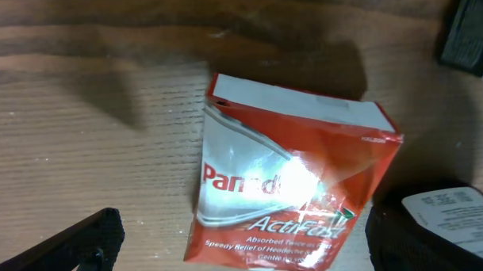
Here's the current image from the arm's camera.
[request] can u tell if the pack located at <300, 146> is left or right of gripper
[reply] right
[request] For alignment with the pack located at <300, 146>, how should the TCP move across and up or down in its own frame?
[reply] right: 22 mm, up: 28 mm
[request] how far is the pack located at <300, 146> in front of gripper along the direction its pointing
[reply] 5 mm
